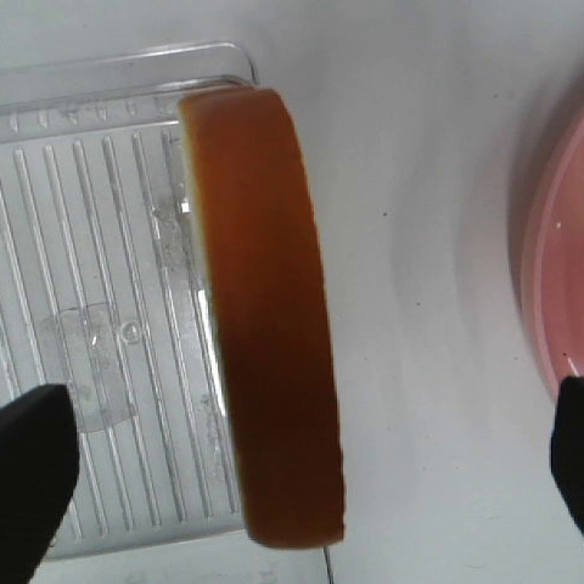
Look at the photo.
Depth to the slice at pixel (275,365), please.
106 mm
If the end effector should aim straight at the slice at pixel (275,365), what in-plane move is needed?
left 7 mm; up 18 mm
